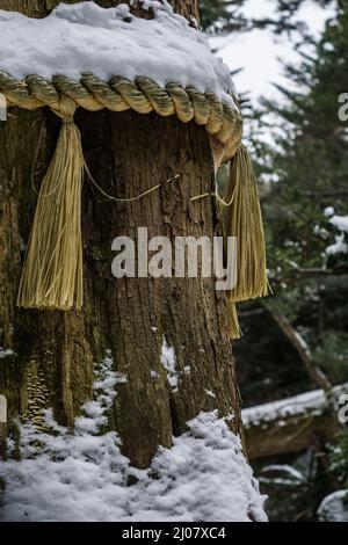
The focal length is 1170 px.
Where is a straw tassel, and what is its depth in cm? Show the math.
Location: (57, 225)
Edge pixels: (48, 306), (71, 100)
Size in the image = √((71 − 48)² + (306 − 100)²) = 207 px
Actual size ≈ 49.0 cm
Distance from the camera = focal length × actual size / size in the image = 1170 × 49.0 / 207 = 277.0 cm
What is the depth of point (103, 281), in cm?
282.6
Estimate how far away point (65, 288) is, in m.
2.691
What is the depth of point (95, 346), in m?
2.786
